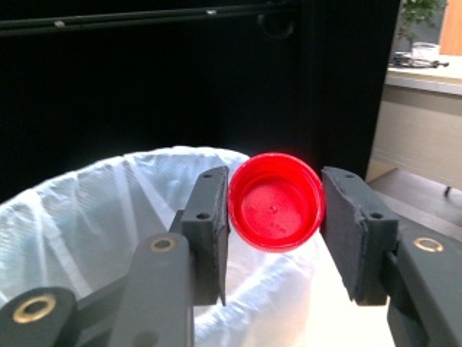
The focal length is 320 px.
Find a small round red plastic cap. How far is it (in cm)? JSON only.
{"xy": [275, 201], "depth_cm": 11.3}
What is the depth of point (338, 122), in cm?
152.0
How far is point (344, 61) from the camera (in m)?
1.379
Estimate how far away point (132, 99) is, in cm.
123.5
